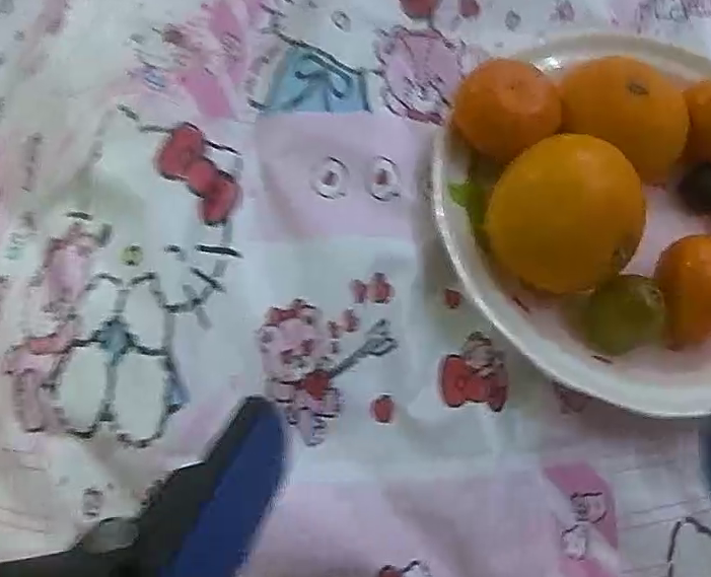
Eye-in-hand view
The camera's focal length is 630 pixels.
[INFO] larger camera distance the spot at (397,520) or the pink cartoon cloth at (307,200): The pink cartoon cloth at (307,200).
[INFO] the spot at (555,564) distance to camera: 8.2 inches.
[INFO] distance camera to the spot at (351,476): 8.7 inches.
